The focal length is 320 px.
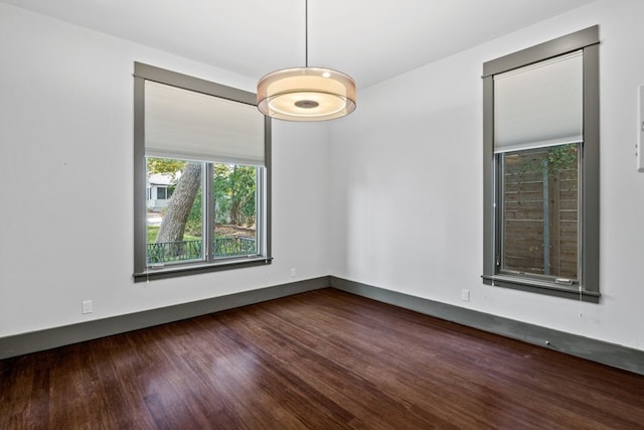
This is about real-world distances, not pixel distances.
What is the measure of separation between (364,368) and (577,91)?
9.92ft

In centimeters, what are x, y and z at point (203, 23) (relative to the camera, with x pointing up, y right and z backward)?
(183, -113, -303)

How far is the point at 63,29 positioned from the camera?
9.80 feet

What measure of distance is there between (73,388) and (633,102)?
4.81m

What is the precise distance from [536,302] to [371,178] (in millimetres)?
2450

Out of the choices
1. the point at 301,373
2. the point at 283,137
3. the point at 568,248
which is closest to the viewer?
the point at 301,373

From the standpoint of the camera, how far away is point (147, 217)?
3.57 meters

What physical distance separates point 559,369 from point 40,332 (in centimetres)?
449

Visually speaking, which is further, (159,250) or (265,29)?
(159,250)

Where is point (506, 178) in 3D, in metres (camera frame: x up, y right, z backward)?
(0.38, 1.95, -3.36)

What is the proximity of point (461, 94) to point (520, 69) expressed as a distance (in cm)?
60

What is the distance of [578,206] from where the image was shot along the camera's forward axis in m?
2.87

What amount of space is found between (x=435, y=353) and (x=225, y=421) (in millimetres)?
1836

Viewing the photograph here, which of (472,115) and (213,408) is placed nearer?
(213,408)

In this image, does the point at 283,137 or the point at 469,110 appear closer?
the point at 469,110

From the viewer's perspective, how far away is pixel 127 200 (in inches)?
132

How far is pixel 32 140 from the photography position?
284 centimetres

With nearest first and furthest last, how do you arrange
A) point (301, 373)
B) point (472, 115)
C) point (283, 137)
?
point (301, 373) < point (472, 115) < point (283, 137)

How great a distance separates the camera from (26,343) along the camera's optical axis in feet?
9.22

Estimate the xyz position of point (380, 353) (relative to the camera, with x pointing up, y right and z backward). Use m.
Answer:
(-1.24, 0.53, -2.84)

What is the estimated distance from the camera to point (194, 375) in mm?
2467

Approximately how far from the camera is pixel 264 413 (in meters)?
2.03

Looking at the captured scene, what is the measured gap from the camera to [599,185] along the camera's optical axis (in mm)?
2688
